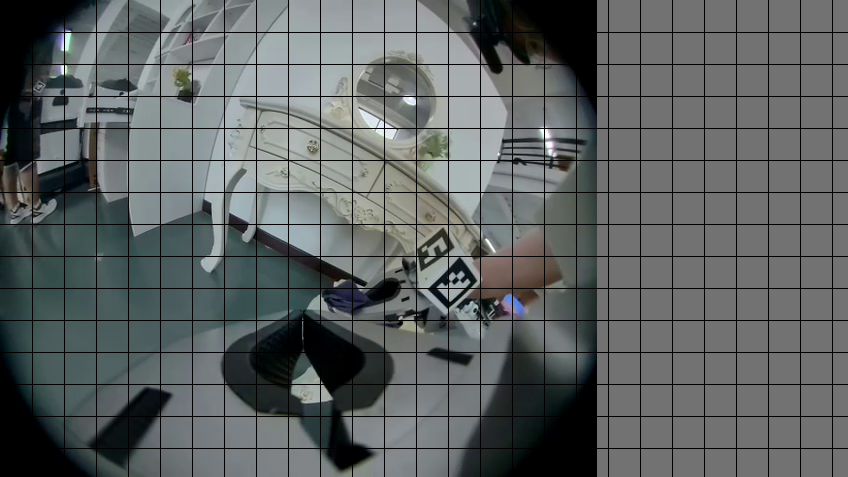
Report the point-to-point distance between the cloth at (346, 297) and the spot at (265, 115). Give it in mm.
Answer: Straight line: 520 mm.
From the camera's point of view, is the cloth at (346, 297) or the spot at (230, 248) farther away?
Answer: The spot at (230, 248) is further.
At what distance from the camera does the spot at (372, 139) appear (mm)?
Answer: 308 mm, roughly.
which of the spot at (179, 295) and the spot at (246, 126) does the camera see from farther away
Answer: The farther one is the spot at (179, 295).
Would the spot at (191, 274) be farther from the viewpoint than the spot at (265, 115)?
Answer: Yep.
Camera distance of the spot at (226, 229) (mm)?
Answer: It's 581 mm away.
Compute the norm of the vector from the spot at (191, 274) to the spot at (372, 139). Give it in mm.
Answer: Looks like 904 mm.
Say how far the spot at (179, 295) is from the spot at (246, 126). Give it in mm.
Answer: Just about 707 mm.
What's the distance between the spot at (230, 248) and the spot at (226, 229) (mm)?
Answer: My estimate is 319 mm.
